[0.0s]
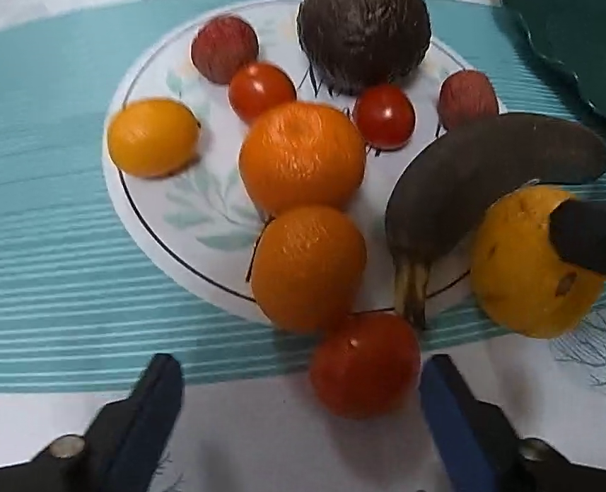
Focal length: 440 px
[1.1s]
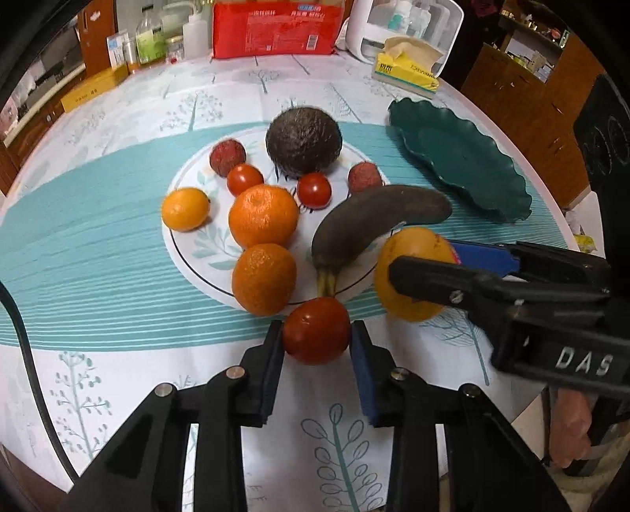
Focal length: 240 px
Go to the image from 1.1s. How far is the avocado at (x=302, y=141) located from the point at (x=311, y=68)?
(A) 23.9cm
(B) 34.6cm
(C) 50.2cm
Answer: B
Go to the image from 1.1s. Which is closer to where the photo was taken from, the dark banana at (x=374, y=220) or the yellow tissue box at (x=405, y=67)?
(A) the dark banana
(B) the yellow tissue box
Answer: A
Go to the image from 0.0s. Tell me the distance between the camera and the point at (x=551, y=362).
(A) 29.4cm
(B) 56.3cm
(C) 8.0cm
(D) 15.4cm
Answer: D
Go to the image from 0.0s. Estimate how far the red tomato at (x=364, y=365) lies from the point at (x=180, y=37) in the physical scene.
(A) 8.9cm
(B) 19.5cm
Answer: B
